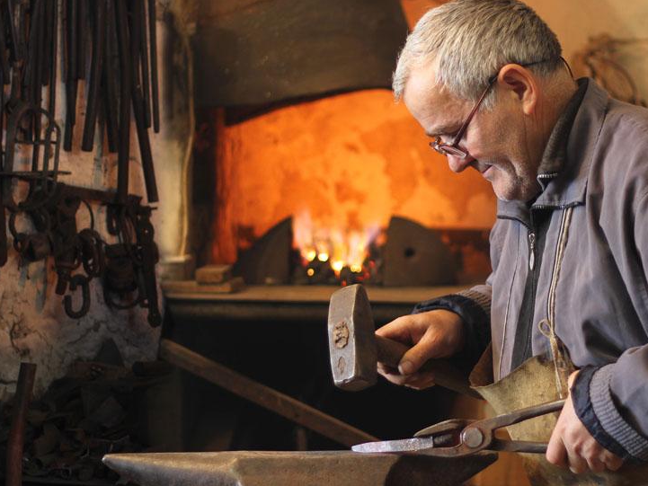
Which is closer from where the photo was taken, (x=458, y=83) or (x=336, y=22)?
(x=458, y=83)

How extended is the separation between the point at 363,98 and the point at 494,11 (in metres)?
3.85

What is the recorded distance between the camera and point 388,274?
522cm

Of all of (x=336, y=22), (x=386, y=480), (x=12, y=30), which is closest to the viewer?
(x=386, y=480)

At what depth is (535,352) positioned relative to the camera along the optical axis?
2087 millimetres

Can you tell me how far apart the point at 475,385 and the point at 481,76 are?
0.76m

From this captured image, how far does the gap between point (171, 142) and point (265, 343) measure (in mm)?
1128

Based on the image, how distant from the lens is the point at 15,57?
3.74m

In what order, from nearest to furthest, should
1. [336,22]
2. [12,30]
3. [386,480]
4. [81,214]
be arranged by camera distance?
[386,480] < [12,30] < [81,214] < [336,22]

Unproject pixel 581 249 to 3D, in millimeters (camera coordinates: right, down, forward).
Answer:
(488, 12, 1974)

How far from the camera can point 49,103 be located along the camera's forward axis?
3.95m

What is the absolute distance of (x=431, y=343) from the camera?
2432 mm

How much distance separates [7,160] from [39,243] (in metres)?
0.36

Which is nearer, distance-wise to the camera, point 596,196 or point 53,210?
point 596,196

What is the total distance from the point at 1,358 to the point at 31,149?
30.5 inches

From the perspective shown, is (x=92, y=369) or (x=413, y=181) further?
(x=413, y=181)

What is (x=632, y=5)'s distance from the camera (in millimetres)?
5371

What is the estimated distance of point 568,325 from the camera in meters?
1.98

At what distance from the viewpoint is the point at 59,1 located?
4.10m

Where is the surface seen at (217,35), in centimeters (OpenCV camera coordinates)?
(-54, -106, 539)

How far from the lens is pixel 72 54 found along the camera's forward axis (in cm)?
410

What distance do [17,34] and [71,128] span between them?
495 millimetres

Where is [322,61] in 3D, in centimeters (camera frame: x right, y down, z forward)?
(-1, -92, 528)
